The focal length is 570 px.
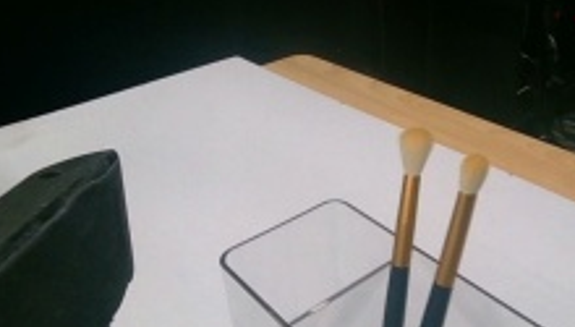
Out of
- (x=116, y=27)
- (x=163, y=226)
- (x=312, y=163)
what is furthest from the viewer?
(x=116, y=27)

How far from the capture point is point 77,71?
1.12m

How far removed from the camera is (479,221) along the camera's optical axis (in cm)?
38.9

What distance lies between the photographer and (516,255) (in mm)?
356

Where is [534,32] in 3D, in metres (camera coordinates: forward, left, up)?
(1.727, -0.794, 0.420)

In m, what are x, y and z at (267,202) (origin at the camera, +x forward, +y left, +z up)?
(0.434, 0.014, -0.029)

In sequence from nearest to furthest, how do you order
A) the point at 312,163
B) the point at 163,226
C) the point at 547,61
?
the point at 163,226 → the point at 312,163 → the point at 547,61

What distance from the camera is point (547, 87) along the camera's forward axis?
179.7 cm

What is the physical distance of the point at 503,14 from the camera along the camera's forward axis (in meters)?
1.54

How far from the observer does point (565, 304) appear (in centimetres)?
31.6

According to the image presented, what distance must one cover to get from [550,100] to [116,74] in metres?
1.39

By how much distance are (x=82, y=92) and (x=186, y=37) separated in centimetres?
24.8

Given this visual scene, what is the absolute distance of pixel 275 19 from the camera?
1.39m

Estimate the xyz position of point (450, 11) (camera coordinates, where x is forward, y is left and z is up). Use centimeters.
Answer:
(163.3, -48.9, 45.3)

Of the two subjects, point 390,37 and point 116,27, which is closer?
point 116,27

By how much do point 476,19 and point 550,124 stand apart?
49.5 cm

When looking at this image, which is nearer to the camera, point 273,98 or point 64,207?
point 64,207

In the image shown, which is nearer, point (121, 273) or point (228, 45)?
point (121, 273)

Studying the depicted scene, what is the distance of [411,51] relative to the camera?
5.501ft

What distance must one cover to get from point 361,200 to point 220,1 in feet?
3.13

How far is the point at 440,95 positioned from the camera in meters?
1.78

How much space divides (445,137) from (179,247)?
0.27 metres

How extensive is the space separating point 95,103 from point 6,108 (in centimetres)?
53.4
